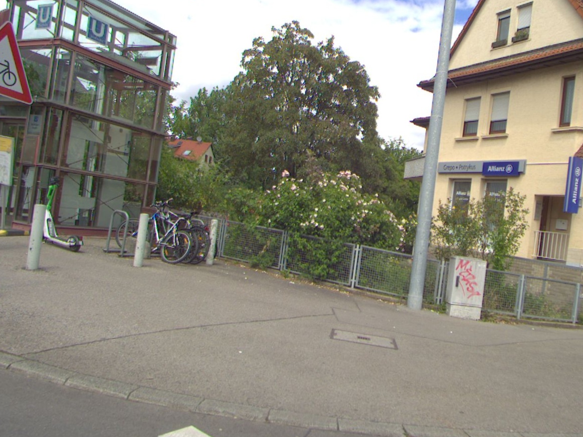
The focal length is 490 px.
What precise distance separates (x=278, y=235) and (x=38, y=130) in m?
5.10

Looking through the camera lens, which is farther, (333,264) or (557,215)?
(557,215)

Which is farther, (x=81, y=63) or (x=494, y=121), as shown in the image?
(x=494, y=121)

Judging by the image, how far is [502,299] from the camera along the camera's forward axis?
971 centimetres

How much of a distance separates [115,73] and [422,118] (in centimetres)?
1880

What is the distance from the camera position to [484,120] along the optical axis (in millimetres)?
17304

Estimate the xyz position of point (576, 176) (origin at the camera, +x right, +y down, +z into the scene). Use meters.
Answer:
(8.22, -1.16, 13.41)

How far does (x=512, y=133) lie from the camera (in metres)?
16.2

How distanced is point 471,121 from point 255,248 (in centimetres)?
1061

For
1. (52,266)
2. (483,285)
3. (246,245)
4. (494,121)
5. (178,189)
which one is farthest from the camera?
(494,121)

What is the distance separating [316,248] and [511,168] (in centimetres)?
926

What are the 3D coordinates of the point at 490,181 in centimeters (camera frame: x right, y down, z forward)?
(716, -129, 1712)

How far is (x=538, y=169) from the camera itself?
15157 mm

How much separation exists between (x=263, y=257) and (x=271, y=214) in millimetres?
937

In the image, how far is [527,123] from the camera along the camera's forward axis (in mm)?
15715

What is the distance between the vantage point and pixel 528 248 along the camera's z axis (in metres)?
15.2

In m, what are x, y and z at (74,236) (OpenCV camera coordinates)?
(-3.68, 0.30, 9.00)

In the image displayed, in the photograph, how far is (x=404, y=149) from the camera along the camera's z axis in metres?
70.6

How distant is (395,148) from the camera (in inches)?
2830

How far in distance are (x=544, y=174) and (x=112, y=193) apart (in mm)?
12534

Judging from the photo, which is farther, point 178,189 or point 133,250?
point 178,189

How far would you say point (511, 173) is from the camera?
52.3ft

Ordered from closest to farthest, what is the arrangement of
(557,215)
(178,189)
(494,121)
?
(178,189), (557,215), (494,121)
